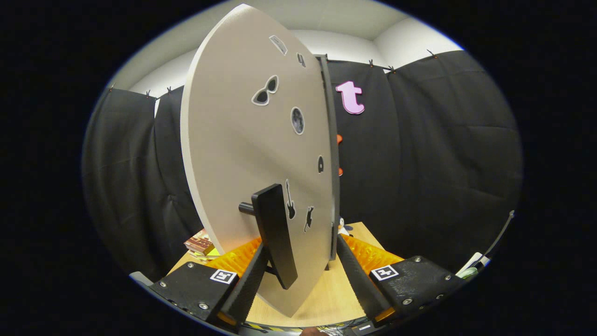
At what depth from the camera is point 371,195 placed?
96.7 cm

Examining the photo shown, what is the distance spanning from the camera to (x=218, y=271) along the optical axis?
0.069 meters

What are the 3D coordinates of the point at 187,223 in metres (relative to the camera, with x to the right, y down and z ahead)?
(-0.863, 0.423, 0.847)

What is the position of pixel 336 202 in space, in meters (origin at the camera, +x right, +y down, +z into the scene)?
(0.097, 0.098, 0.434)

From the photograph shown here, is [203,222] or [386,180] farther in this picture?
[386,180]

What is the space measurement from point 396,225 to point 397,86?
120.5 cm

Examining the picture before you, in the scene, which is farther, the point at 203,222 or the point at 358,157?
the point at 358,157

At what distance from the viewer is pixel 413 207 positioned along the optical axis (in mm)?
841

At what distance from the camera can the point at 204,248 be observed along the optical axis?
1.739ft

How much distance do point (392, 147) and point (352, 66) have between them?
730 millimetres

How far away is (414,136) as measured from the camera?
2.598 ft

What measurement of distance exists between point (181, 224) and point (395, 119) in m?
1.766

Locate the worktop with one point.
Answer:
(326, 294)

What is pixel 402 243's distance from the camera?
34.99 inches

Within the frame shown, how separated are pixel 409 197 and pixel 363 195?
1.162 ft

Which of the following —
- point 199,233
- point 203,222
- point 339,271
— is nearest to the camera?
point 203,222

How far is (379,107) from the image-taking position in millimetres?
849

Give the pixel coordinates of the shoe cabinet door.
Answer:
(243,140)

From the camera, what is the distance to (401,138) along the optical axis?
87.4 cm
